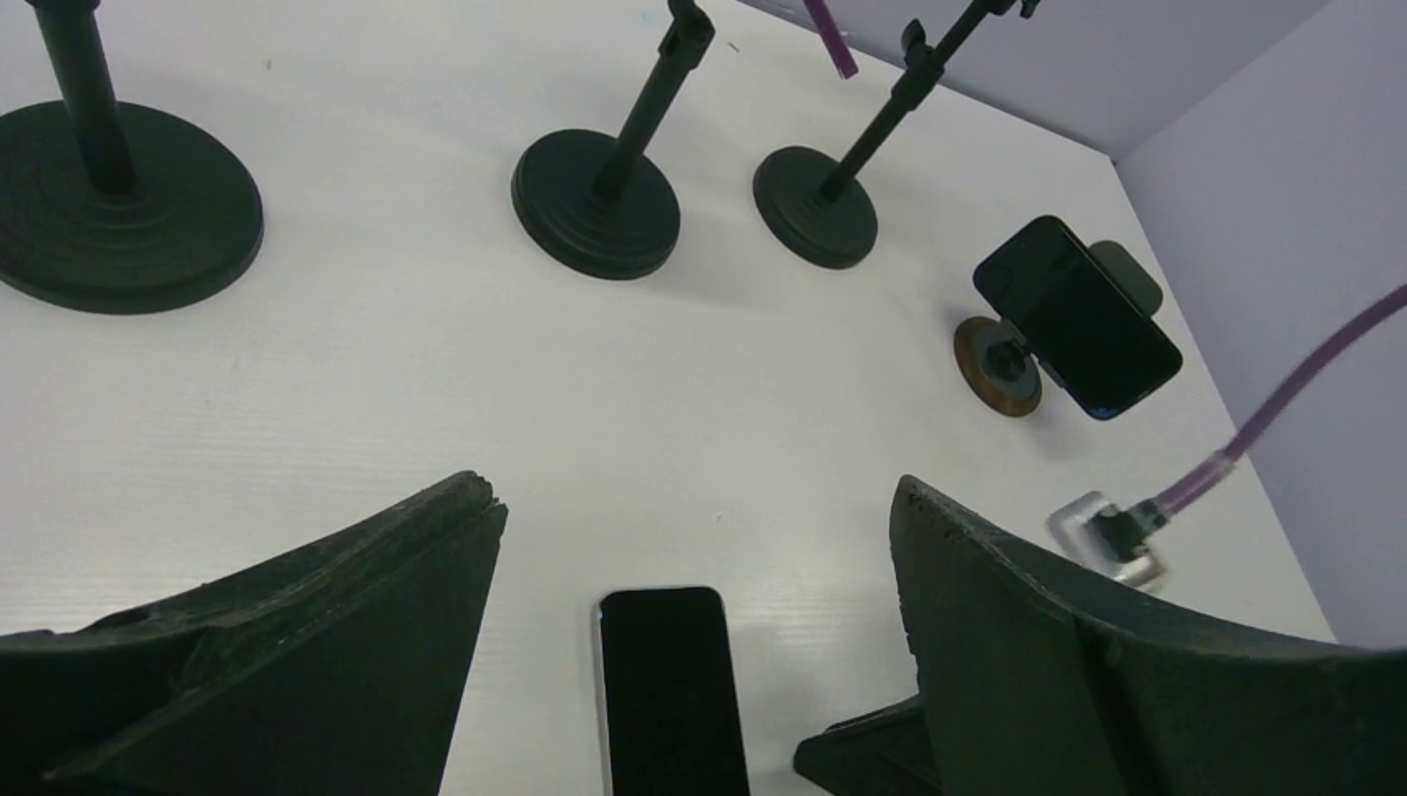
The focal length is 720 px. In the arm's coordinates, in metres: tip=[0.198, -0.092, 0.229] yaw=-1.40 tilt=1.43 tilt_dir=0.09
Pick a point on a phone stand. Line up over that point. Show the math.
Phone stand: at (593, 194)
Going straight down, the gripper lands at: (481, 662)
Gap right in the picture: about 0.020 m
Gap up in the picture: about 0.284 m
Picture right, in the arm's axes = (cos(yaw), sin(yaw)) = (cos(-1.40), sin(-1.40)) = (0.170, -0.985)
Picture up, in the arm's axes = (-sin(yaw), cos(yaw)) = (0.985, 0.170)
Move = gap right * picture right + gap up * picture up = 0.020 * (0.170, -0.985) + 0.284 * (0.985, 0.170) = (0.283, 0.029) m
Goal = tip + move = (0.198, -0.092) + (0.283, 0.029) = (0.481, -0.063) m
Length of the move = sqrt(0.283^2 + 0.029^2) = 0.284 m
Lined up already (within 0.02 m)? 0.284 >= 0.02, so no
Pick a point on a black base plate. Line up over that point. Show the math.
Black base plate: at (138, 252)
Going straight down, the gripper lands at: (481, 662)
Gap right in the picture: about -0.180 m
Gap up in the picture: about 0.156 m
Picture right, in the arm's axes = (cos(yaw), sin(yaw)) = (cos(-1.40), sin(-1.40)) = (0.170, -0.985)
Picture up, in the arm's axes = (-sin(yaw), cos(yaw)) = (0.985, 0.170)
Move = gap right * picture right + gap up * picture up = -0.180 * (0.170, -0.985) + 0.156 * (0.985, 0.170) = (0.123, 0.204) m
Goal = tip + move = (0.198, -0.092) + (0.123, 0.204) = (0.321, 0.112) m
Length of the move = sqrt(0.123^2 + 0.204^2) = 0.238 m
Lined up already (within 0.02 m)? 0.238 >= 0.02, so no
